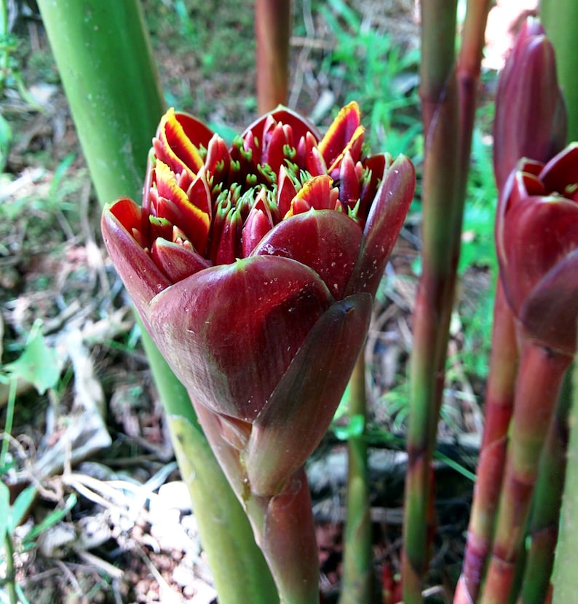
The actual length of the inner flower cluster seen at <250, 182> is close to 0.080 meters.
